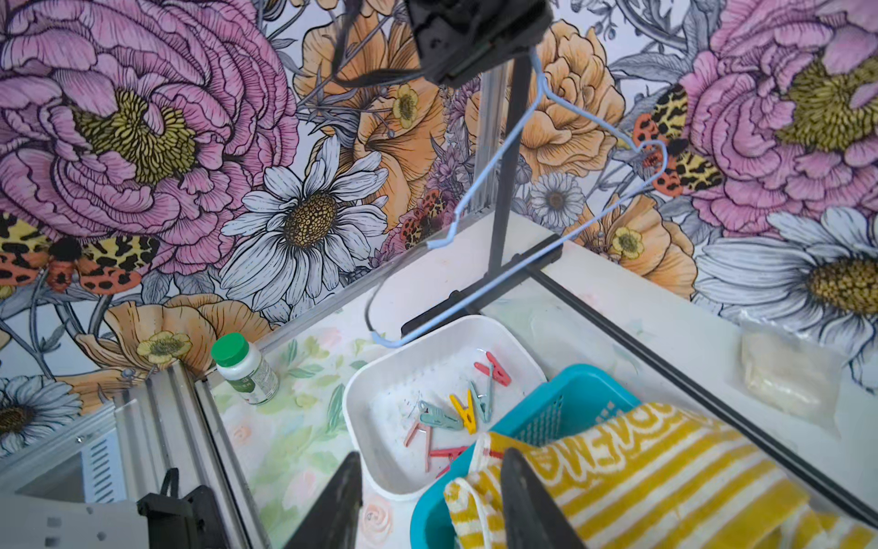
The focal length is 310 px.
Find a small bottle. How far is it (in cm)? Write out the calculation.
Position in the image: (245, 368)
Edge pixels: (219, 339), (271, 397)
Apparent size = sqrt((271 - 219)^2 + (397 - 339)^2) = 78 px
Actual size: about 10.6 cm
Distance = focal length * actual size / apparent size = 310 * 10.6 / 78 = 42.1 cm
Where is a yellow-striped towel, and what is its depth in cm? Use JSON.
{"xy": [660, 479], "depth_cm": 27.0}
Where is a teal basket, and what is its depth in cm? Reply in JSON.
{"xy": [583, 397], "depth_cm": 35.9}
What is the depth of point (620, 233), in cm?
61.0
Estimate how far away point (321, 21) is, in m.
0.401
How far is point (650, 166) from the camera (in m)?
0.521
